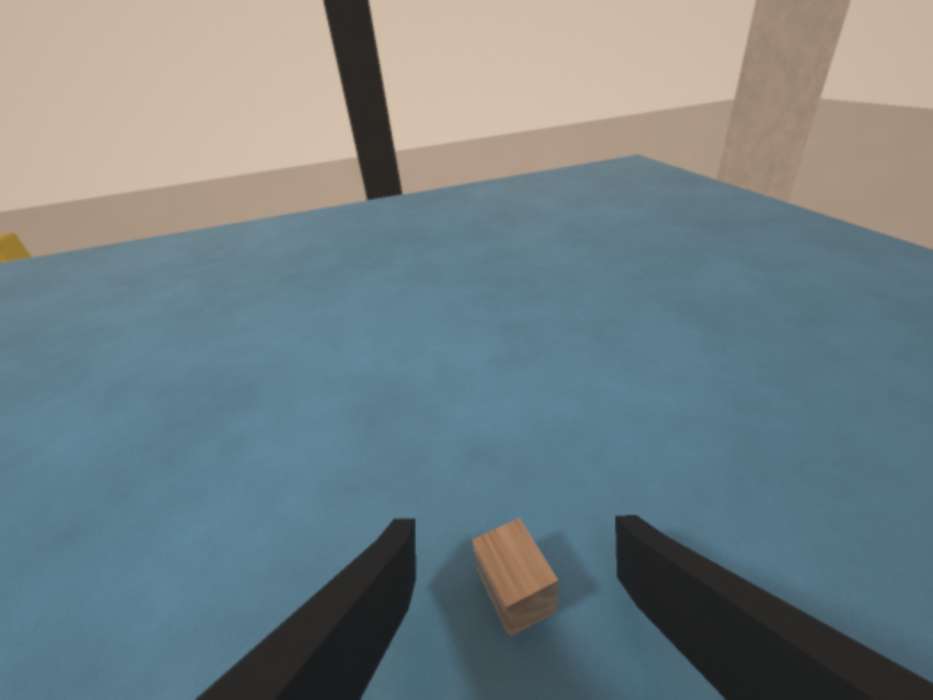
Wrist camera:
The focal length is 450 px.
Which side of the fingers is the block on, and how far over in cm? Use signs: + is right. -0.1
Whether pixel <233, 592> is to the gripper's right. (yes/no) no
Pixel <923, 369>: nearer than 12 cm to the end effector's fingertips? (yes/no) no
How far forward is pixel <233, 592>, measured from the fingertips along where the gripper points in cm? 1.4
If the jaws kept going straight ahead, would they pass within 4 cm of pixel <505, 346>? (yes/no) no
remaining end effector advance to pixel <505, 346> in cm? 11.8
